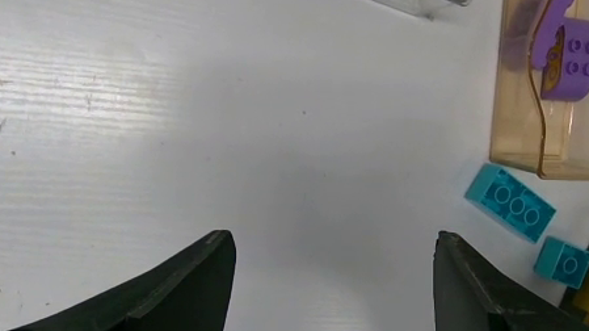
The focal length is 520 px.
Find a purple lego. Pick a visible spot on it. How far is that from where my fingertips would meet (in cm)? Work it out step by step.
Where the fingertips would meet: pixel (320, 245), depth: about 14.9 cm
Purple lego: pixel (569, 67), depth: about 37.1 cm
Forward = object depth - fingertip depth = 37.1 - 14.9 = 22.2 cm
Right of the fingertips: about 17.2 cm
Down from the fingertips: about -10.3 cm
Total distance = sqrt(forward^2 + right^2 + down^2) = sqrt(22.2^2 + 17.2^2 + (-10.3)^2) = 29.9 cm
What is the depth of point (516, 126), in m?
0.38
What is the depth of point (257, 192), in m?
0.35
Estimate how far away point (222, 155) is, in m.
0.34
